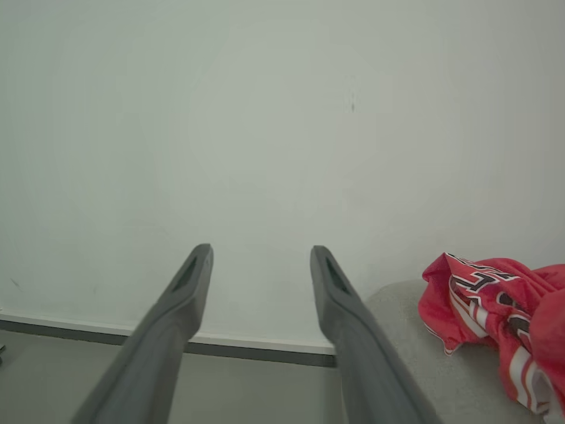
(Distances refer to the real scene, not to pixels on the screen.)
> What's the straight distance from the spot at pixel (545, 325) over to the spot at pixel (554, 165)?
43.1 centimeters
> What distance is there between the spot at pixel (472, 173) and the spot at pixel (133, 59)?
65.0 centimeters
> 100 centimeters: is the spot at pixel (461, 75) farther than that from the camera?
nope
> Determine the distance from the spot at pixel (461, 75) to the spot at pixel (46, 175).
84.8 centimeters
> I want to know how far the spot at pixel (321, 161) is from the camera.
55.6 centimeters
